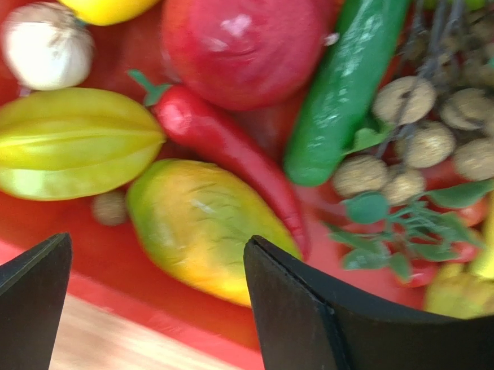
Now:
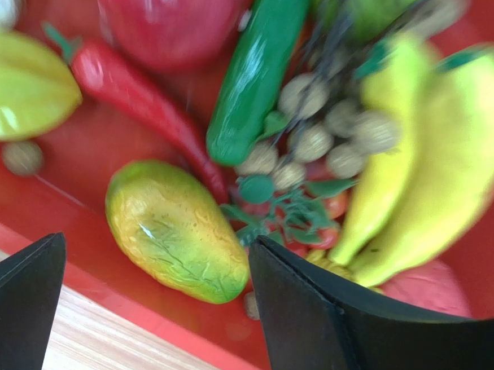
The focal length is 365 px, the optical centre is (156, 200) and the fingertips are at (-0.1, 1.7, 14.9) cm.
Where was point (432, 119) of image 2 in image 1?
out of view
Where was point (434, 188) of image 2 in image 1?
out of view
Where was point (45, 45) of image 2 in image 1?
[125, 97]
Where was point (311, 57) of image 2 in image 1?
[413, 55]
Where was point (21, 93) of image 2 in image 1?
[106, 147]
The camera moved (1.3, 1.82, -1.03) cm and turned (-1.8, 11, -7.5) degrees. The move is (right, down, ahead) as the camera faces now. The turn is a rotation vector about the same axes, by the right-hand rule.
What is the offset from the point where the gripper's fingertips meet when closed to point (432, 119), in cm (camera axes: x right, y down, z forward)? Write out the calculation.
Match in image 1: out of view, so can't triangulate
Depth by eye ≈ 17.0 cm
Right of the camera ≈ 13.1 cm
Down from the camera ≈ -3.8 cm
Offset = (right, down, depth) - fingertips = (13.1, -3.8, 17.0) - (-0.1, 1.7, 14.9) = (13.2, -5.5, 2.1) cm
Between the fingers? no
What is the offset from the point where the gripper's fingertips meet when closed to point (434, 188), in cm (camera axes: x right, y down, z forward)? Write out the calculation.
Match in image 1: out of view, so can't triangulate
Depth by eye ≈ 21.1 cm
Right of the camera ≈ 16.3 cm
Down from the camera ≈ -0.7 cm
Offset = (right, down, depth) - fingertips = (16.3, -0.7, 21.1) - (-0.1, 1.7, 14.9) = (16.4, -2.4, 6.2) cm
Between the fingers? no
